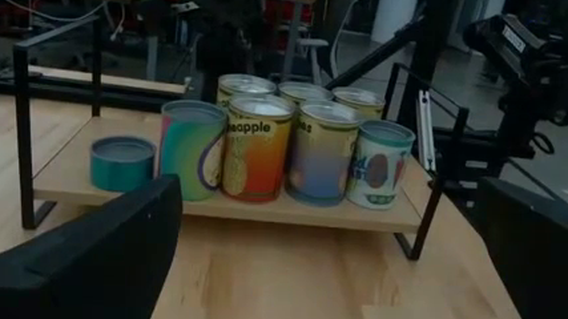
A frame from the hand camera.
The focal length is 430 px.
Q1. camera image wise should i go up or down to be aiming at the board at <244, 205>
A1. Down

